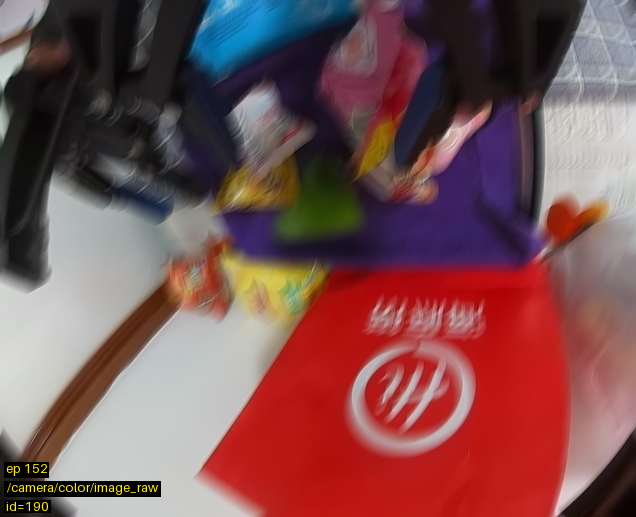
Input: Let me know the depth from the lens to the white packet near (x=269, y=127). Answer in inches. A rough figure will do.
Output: The camera is separated from the white packet near (x=269, y=127) by 8 in.
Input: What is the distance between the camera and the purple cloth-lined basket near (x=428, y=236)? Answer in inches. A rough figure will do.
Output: The z-distance from the camera to the purple cloth-lined basket near (x=428, y=236) is 9 in.
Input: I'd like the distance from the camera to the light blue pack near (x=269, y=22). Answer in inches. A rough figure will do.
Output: From the viewpoint of this photo, the light blue pack near (x=269, y=22) is 4 in away.
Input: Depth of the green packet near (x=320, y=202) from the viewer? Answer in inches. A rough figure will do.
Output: The green packet near (x=320, y=202) is at a depth of 10 in.
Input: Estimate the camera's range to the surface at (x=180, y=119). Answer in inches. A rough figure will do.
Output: The distance between the lens and the surface at (x=180, y=119) is 3 in.
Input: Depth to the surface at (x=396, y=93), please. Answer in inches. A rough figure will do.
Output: Along the camera's viewing axis, the surface at (x=396, y=93) is 4 in out.
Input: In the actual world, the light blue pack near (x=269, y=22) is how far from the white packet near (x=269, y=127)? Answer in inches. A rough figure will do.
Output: distance from the light blue pack near (x=269, y=22) to the white packet near (x=269, y=127) is roughly 4 in
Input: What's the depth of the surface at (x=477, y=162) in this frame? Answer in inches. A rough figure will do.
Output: In this image, the depth of the surface at (x=477, y=162) is roughly 7 in.
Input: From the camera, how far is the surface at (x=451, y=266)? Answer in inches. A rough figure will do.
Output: Measured from the camera, the surface at (x=451, y=266) is 8 in away.
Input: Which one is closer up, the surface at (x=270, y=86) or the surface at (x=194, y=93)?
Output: Of the surface at (x=270, y=86) and the surface at (x=194, y=93), the lower depth value goes to the surface at (x=194, y=93).
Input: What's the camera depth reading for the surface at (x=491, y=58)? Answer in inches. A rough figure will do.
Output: The surface at (x=491, y=58) sits 4 in from the camera.
